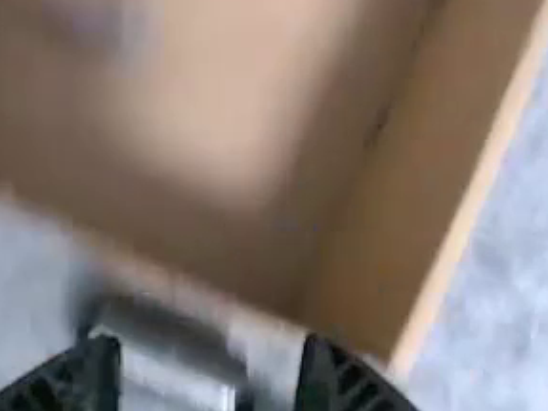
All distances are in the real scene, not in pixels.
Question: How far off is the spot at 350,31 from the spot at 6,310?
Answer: Approximately 108 mm

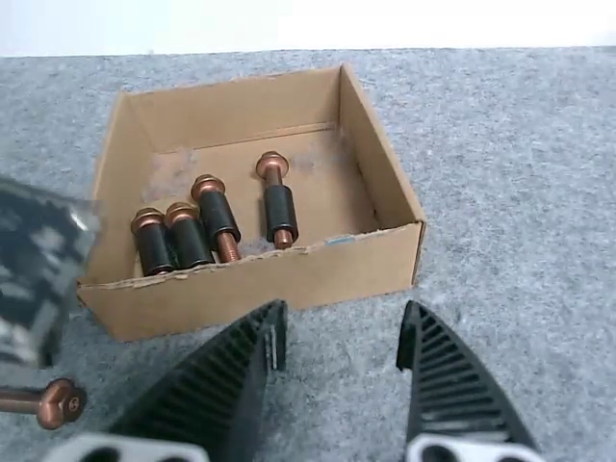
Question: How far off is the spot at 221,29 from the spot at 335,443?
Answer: Approximately 386 mm

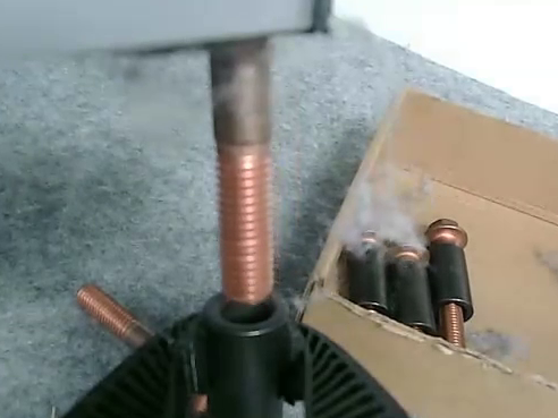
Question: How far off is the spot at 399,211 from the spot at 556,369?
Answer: Approximately 105 mm

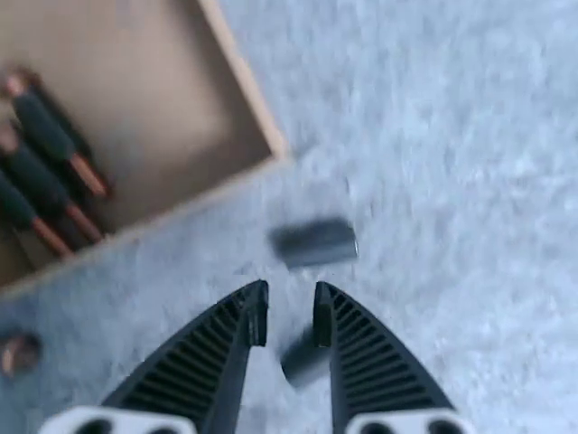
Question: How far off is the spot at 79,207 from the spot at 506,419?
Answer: Approximately 236 mm

